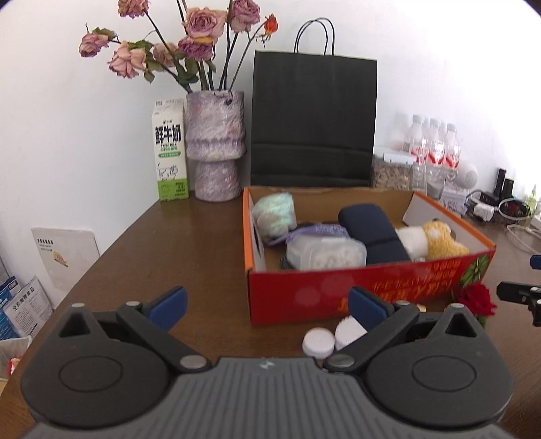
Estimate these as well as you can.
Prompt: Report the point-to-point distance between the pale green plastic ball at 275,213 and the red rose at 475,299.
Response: 28.9 centimeters

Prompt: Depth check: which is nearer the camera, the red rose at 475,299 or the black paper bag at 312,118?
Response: the red rose

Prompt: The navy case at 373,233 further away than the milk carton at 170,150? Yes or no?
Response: no

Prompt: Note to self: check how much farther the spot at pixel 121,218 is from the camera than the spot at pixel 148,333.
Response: 63.9 centimeters

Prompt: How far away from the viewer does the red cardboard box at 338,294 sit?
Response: 22.6 centimeters

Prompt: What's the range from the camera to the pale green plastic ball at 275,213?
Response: 34.4 centimeters

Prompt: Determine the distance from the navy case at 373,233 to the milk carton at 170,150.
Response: 45.5 centimeters

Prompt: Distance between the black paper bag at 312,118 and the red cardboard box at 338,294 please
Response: 37.6 centimeters

